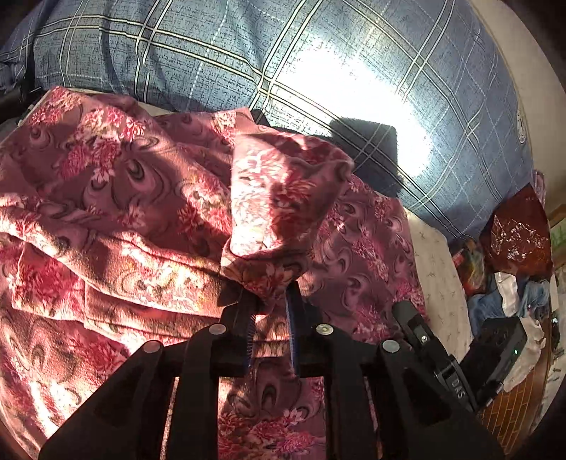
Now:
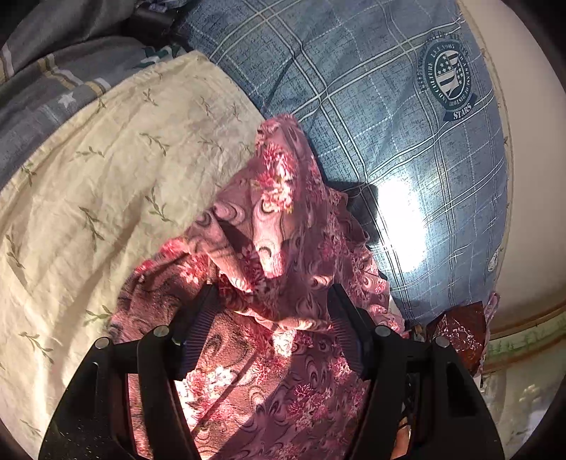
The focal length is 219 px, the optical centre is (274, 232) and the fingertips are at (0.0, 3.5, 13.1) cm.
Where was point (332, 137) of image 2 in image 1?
[187, 59]
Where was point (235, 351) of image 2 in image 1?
[60, 364]
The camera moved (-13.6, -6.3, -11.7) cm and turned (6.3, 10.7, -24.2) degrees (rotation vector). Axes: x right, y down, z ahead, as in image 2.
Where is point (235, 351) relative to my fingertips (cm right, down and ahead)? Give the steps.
Same point in image 1: (60, 364)
Lens distortion: too large to triangulate
Depth by eye ≈ 12.8 cm
Right of the camera ≈ -2.6 cm
Down from the camera ≈ 7.9 cm
From the fingertips = (right, down, depth) − fingertips = (-2.6, 7.9, 12.8) − (0.0, 3.5, 13.1) = (-2.6, 4.4, -0.3) cm
Between the fingers? no
